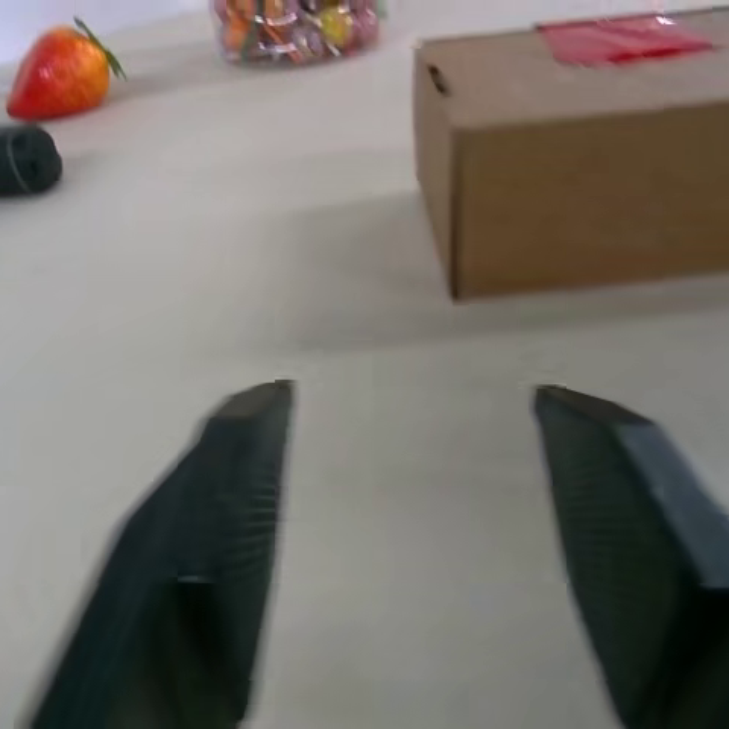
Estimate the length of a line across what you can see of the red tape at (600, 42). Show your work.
Real span ≈ 5.1 cm
Edges: (550, 47), (692, 34)
Span in the image = √((692 - 550)² + (47 - 34)²) = 143 px
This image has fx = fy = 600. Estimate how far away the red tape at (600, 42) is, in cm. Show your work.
Distance from the camera = focal length · real span / span in the image = 600 · 5.1 / 143 = 21.4 cm
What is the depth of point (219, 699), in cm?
6.8
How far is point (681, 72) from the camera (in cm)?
18.9
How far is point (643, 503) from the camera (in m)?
0.064
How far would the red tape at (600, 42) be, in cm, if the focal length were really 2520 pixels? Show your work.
Distance from the camera = focal length · real span / span in the image = 2520 · 5.1 / 143 = 89.9 cm
